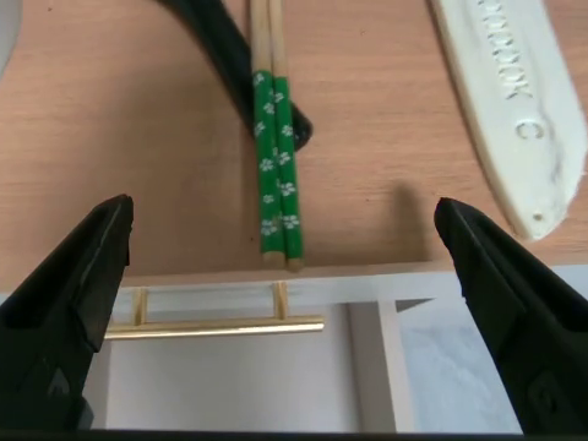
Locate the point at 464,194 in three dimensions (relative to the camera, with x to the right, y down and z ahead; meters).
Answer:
(0.073, -0.011, 0.179)

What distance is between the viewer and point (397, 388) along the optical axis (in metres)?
0.43

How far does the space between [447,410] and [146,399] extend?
0.68m

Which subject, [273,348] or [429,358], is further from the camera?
[429,358]

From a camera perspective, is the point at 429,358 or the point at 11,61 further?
the point at 429,358

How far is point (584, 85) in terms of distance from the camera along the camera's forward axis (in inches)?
8.44

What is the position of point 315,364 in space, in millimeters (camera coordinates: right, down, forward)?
(27, 191, 539)

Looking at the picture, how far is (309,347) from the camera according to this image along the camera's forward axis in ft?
1.79

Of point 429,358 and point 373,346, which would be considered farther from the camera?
point 429,358

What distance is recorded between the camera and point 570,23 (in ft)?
0.74

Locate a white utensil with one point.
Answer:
(510, 110)

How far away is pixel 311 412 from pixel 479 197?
1.406ft

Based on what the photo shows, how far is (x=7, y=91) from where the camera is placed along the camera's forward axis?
0.17m

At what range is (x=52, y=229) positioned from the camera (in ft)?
0.52

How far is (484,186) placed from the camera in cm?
18.0

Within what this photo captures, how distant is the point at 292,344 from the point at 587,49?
0.44 meters

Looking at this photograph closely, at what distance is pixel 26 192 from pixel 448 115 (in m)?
0.19

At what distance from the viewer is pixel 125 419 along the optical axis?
1.582 ft
